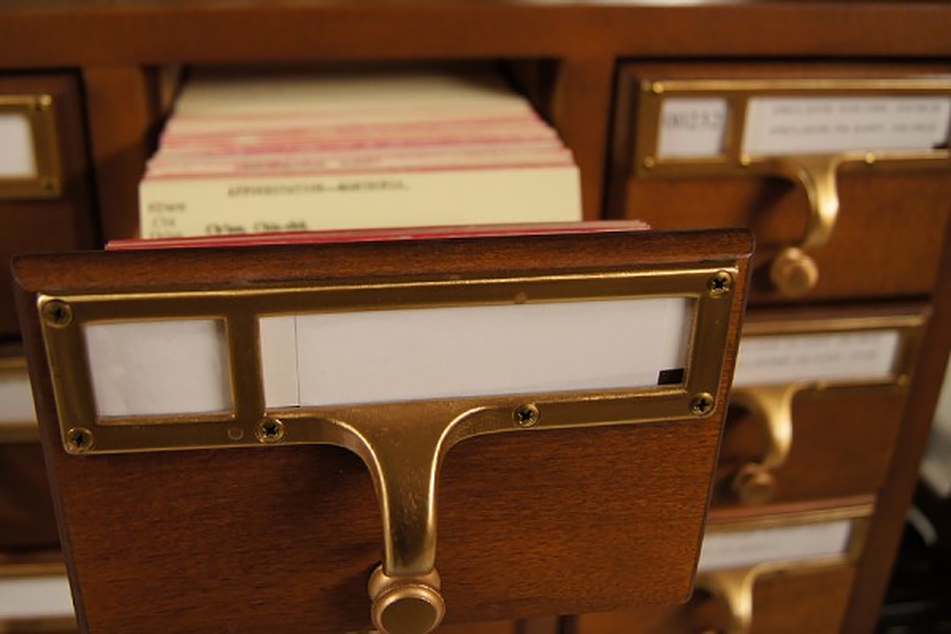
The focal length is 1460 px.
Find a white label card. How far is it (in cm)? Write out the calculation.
Pixel: (473, 349)
Endpoints: (263, 362), (688, 336)
Apparent size = √((688 − 263)² + (362 − 336)²) = 426 px
True size ≈ 10.1 cm
Distance = focal length × true size / apparent size = 1460 × 10.1 / 426 = 34.6 cm
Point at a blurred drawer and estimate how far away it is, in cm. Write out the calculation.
Pixel: (815, 404)
Endpoints: (729, 506), (908, 306)
Apparent size = √((908 − 729)² + (506 − 306)²) = 268 px
True size ≈ 8.8 cm
Distance = focal length × true size / apparent size = 1460 × 8.8 / 268 = 47.9 cm
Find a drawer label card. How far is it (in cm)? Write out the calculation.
Pixel: (817, 357)
Endpoints: (737, 363), (897, 351)
Apparent size = √((897 − 737)² + (363 − 351)²) = 160 px
True size ≈ 5.2 cm
Distance = focal length × true size / apparent size = 1460 × 5.2 / 160 = 47.5 cm
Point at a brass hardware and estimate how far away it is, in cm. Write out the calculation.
Pixel: (379, 427)
Endpoints: (56, 398), (721, 365)
Apparent size = √((721 − 56)² + (398 − 365)²) = 666 px
True size ≈ 15.6 cm
Distance = focal length × true size / apparent size = 1460 × 15.6 / 666 = 34.2 cm
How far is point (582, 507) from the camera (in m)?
0.36
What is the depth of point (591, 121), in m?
0.42
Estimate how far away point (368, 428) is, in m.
0.34
